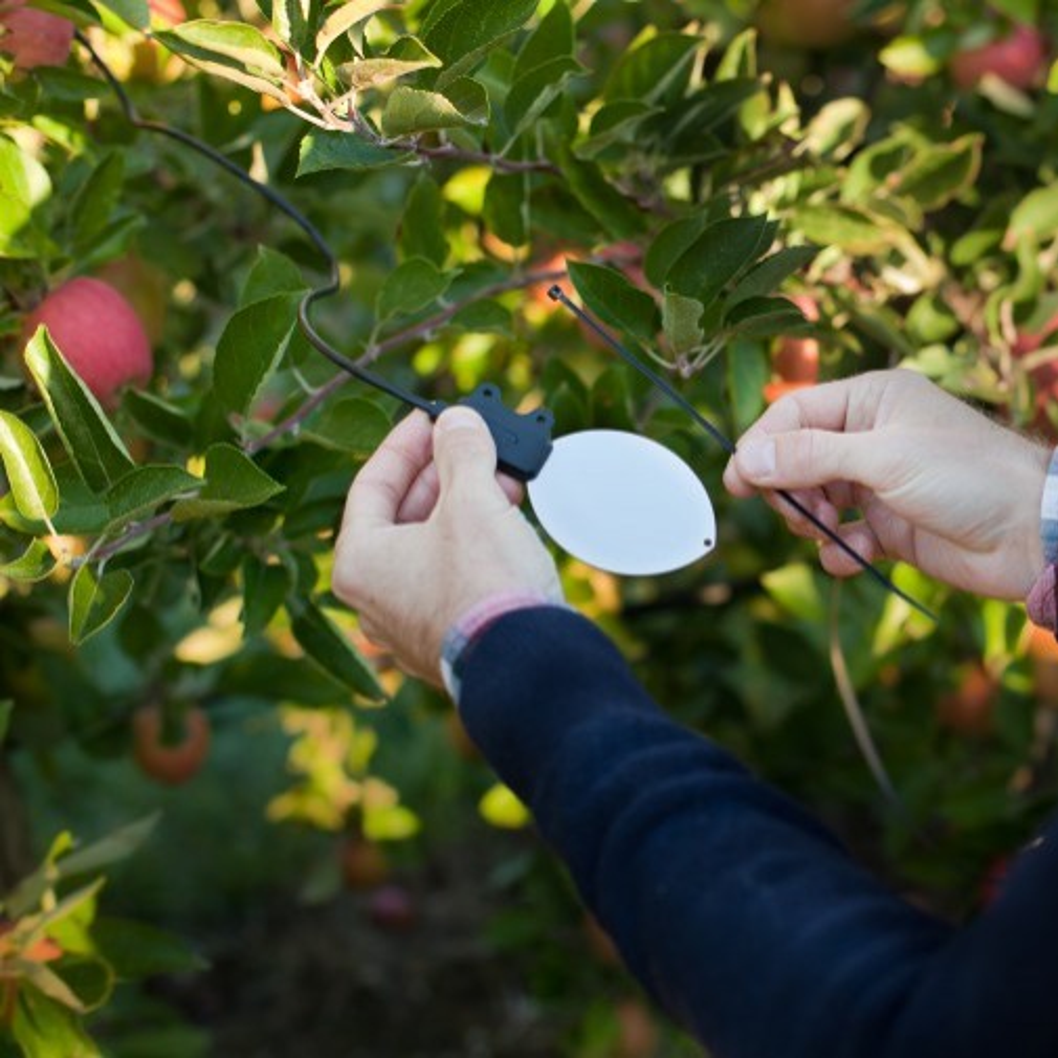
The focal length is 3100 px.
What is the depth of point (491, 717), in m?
1.16
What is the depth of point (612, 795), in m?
1.12
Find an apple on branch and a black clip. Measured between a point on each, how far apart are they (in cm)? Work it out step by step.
Apple on branch: pixel (95, 336), depth ≈ 151.9 cm
Black clip: pixel (514, 432), depth ≈ 130.8 cm
Difference across the image ≈ 23.0 cm
Depth difference = 151.9 - 130.8 = 21.1 cm
Straight-line distance = √(difference across the image² + depth difference²) = √(23.0² + 21.1²) = 31.2 cm
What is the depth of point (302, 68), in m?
1.32
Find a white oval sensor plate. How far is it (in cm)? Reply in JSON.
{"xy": [623, 503], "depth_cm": 134.0}
